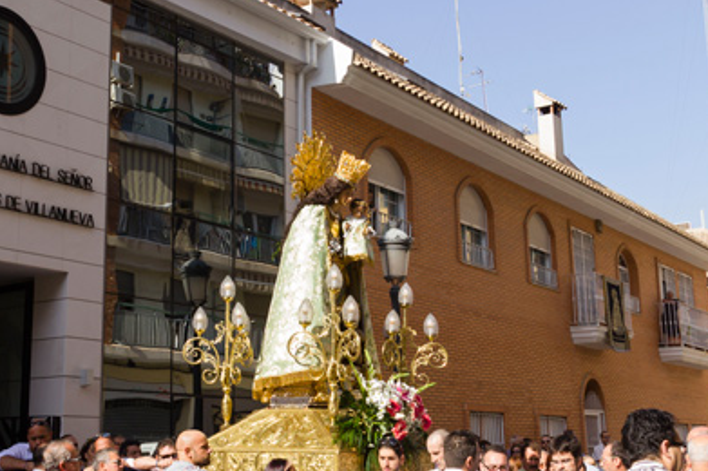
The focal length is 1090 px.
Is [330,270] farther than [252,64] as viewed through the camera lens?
No

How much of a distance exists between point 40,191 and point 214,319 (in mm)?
3188

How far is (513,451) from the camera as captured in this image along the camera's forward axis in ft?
41.5

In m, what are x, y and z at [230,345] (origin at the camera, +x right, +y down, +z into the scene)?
(-1.06, 0.94, 9.42)

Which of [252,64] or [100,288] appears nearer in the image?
[100,288]

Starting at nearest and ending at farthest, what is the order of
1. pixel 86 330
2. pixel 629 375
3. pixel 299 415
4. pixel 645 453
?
pixel 645 453 → pixel 299 415 → pixel 86 330 → pixel 629 375

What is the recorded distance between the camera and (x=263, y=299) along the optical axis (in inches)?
584

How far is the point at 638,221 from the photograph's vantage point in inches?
1010

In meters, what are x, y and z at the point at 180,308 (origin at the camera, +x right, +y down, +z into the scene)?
(-2.13, 0.90, 13.31)

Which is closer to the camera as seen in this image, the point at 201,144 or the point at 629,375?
the point at 201,144

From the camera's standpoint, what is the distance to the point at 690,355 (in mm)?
27255

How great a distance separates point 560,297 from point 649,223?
4.67 meters

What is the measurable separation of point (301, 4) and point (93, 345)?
10014 mm

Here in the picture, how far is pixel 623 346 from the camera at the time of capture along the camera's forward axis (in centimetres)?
2382

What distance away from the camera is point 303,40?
1600cm

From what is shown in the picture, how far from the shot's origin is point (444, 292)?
18.3m

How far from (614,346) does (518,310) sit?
3.62 m

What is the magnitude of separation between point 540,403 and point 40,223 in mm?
12118

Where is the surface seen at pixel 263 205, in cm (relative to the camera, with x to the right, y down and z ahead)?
(-126, -41, 1510)

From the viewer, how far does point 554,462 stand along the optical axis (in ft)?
26.9

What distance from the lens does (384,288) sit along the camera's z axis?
55.1 feet

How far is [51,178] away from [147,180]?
163 cm

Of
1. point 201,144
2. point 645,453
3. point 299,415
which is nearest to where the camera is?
point 645,453
